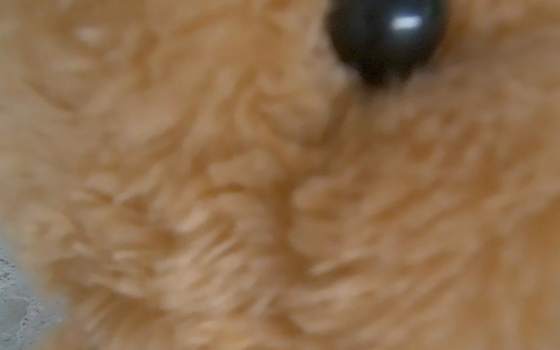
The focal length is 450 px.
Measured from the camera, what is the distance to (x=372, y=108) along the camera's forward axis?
0.177 ft

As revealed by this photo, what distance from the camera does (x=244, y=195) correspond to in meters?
0.053

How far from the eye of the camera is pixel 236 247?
0.053 meters

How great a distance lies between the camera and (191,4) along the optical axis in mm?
52

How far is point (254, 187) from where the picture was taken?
0.053 metres
